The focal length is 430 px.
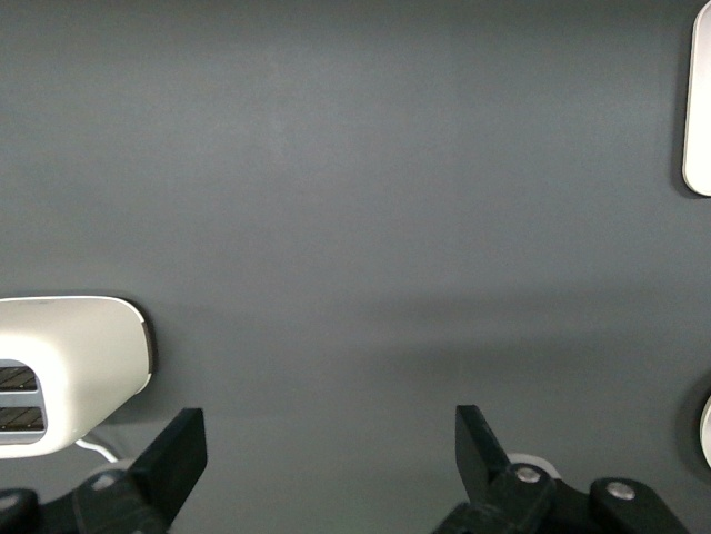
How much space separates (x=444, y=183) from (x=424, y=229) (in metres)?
0.061

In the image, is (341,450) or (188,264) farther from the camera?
(341,450)

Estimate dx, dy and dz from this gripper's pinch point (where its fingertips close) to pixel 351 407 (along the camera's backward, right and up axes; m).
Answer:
(-0.412, 0.000, -0.120)

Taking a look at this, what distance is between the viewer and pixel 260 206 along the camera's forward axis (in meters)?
0.534

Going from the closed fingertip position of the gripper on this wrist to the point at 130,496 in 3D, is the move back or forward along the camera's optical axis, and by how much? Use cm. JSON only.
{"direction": "back", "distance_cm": 6.3}

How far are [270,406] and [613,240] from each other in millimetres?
490

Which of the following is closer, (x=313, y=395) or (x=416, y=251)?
(x=416, y=251)

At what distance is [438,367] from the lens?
0.563 m

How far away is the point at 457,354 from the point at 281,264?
0.254 m

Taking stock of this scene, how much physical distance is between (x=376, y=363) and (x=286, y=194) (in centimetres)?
24.5

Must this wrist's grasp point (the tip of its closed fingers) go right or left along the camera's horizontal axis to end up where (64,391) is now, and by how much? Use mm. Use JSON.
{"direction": "left", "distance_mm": 276}

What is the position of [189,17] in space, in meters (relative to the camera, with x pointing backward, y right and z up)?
(-0.498, -0.198, 0.297)

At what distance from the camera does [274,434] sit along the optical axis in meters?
0.587

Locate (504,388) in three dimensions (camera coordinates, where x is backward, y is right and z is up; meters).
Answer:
(-0.565, 0.192, -0.154)

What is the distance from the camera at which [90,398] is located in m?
0.444

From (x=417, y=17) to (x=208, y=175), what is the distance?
0.309 meters

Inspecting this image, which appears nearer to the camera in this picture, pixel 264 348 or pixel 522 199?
pixel 522 199

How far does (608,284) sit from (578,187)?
0.421 ft

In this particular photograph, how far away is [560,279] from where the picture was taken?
0.539 meters

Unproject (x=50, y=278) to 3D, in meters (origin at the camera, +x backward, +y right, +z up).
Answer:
(-0.558, -0.403, -0.009)

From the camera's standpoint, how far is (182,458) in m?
0.133

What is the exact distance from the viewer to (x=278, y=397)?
0.577 metres

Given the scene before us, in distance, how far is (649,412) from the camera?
0.565m

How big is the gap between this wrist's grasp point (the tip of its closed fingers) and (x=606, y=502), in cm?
9.6

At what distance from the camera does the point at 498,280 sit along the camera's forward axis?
541 mm
